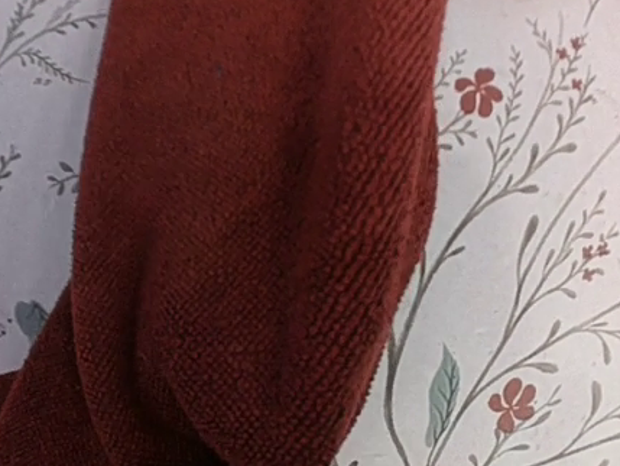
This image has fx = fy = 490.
point x=314, y=361 range from camera = 8.1 centimeters.
point x=531, y=47 depth from viewpoint = 12.7 centimeters.
point x=591, y=390 z-depth = 12.6 centimeters.
distance camera to point x=343, y=463 = 12.9 centimeters.
deeper of point x=52, y=93 and point x=162, y=268 = Point x=52, y=93.
depth to point x=55, y=293 = 13.3 centimeters.
